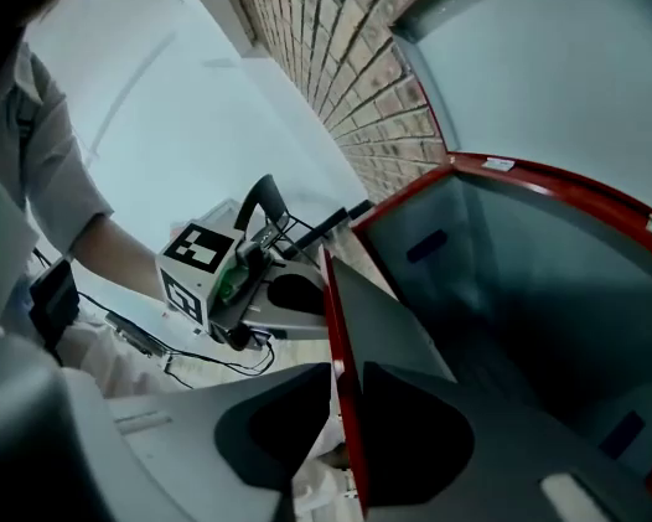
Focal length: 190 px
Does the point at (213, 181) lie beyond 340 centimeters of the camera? no
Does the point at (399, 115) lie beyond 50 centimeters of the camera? no
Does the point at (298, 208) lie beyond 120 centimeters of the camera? yes
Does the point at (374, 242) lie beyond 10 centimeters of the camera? yes
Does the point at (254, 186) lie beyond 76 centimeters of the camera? yes
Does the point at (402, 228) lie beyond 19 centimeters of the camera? yes
